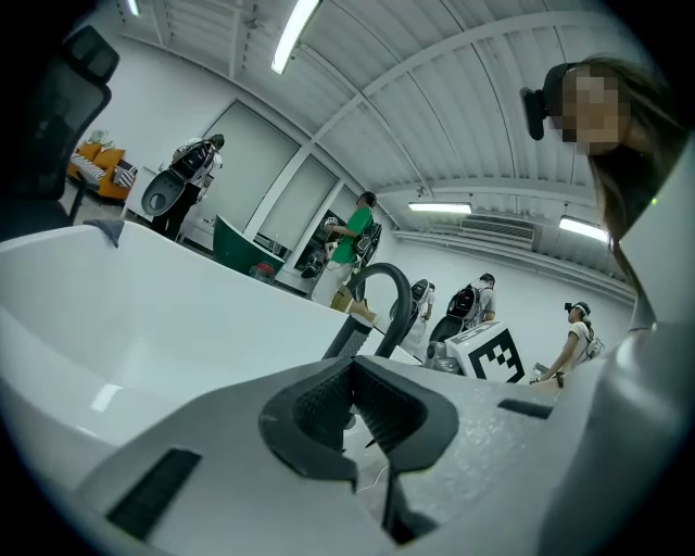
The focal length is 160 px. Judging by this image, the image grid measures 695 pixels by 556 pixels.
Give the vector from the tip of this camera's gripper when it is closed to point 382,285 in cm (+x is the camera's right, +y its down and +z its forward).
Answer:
(84.2, 15.9, 401.0)

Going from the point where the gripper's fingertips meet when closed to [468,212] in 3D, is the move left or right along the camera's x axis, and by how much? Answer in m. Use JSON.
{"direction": "right", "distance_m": 1.803}

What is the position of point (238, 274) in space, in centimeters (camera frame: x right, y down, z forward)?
(-50.6, -1.2, 66.3)

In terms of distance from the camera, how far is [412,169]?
2355mm

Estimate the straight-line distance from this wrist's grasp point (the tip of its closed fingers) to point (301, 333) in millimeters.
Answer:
773

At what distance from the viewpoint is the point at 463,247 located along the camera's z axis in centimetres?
307.3

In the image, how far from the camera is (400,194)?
2913 mm

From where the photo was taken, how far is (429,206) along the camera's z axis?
2531mm

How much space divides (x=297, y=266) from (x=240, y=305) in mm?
2715

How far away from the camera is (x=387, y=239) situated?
4.184 meters

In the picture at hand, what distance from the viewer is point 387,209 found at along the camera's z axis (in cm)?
372.7

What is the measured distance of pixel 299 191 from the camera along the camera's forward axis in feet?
9.475

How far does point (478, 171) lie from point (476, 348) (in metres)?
2.685

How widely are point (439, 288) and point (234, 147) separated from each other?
4.741 meters

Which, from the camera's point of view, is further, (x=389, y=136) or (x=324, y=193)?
(x=324, y=193)

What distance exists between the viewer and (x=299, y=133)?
2411 millimetres

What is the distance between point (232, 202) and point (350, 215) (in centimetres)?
239.8

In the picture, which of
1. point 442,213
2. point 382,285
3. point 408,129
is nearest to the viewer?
point 408,129

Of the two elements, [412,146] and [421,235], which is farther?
[421,235]

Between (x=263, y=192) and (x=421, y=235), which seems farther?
(x=421, y=235)

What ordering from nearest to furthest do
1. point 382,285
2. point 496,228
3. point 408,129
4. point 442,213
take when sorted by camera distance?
point 408,129, point 496,228, point 442,213, point 382,285

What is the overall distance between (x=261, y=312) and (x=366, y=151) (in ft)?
9.995

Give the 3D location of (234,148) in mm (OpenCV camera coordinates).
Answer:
(-1963, -2192, 2005)

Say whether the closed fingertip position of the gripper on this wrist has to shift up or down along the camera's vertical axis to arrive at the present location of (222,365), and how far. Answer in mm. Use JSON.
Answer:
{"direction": "down", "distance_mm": 284}

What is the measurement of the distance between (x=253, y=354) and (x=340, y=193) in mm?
3488

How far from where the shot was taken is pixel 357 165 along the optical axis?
2945mm

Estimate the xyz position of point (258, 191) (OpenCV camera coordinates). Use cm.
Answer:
(-161.7, -152.6, 251.8)
